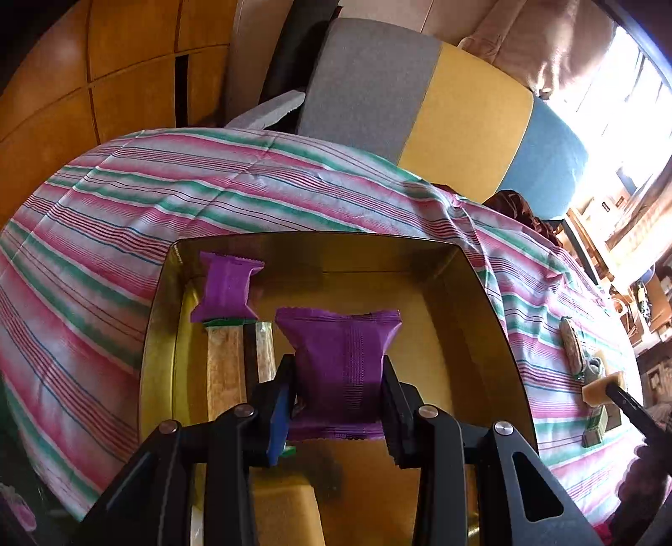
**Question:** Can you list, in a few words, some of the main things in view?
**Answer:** Purple packets, gold tray, striped tablecloth, chair, gripper

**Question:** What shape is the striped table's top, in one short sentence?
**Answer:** The tabletop looks round.

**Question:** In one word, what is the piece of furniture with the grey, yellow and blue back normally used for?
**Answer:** Sitting

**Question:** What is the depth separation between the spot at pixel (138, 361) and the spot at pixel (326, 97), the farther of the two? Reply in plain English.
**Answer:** Taking the spot at pixel (138, 361) as the reference, the spot at pixel (326, 97) is farther away by 52 centimeters.

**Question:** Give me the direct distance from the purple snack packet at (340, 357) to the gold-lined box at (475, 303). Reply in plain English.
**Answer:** Between the purple snack packet at (340, 357) and the gold-lined box at (475, 303), the distance is 18 centimeters.

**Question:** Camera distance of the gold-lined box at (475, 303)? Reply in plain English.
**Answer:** The range from the camera to the gold-lined box at (475, 303) is 22 centimeters.

